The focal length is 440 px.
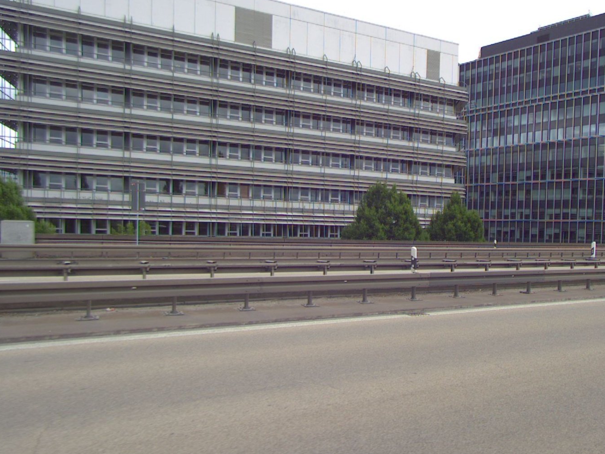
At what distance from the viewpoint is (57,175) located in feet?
165

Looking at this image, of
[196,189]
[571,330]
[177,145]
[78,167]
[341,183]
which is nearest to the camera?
[571,330]

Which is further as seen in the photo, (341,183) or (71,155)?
(341,183)

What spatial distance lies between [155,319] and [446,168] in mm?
58633

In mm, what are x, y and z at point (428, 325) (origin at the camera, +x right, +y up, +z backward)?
(2158, -1621, -7390)

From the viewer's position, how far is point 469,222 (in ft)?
132

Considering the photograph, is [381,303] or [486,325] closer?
[486,325]

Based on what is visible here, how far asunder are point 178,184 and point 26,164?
1327cm

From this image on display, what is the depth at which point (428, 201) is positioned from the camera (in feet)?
205

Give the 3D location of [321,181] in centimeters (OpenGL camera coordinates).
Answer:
(240, 525, -5323)

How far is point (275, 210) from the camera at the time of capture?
52.8 m

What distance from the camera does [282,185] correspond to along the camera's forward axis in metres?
53.1

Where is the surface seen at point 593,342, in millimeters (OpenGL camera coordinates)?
(4297, -1632, -6127)

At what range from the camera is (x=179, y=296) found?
8.95 m

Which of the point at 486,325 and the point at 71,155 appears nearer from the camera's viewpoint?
the point at 486,325

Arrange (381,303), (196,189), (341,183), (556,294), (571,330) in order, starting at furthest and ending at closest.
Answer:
(341,183) → (196,189) → (556,294) → (381,303) → (571,330)

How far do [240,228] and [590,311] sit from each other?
147ft

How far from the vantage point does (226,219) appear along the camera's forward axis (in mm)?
49335

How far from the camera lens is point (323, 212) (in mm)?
54778

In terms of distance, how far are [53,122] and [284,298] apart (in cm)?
4448

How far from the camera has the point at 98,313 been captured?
802 centimetres

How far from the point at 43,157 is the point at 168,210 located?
39.4ft

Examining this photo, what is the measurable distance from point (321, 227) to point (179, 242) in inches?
1739
